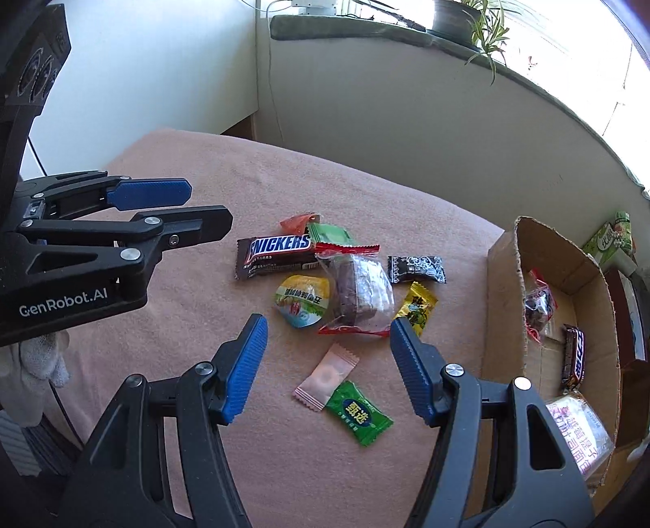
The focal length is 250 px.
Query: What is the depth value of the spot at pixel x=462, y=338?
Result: 17.7 cm
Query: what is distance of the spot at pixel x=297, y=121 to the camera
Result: 65.3 cm
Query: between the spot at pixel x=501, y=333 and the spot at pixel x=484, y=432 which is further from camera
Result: the spot at pixel x=501, y=333
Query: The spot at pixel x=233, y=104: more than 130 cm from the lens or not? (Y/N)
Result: N
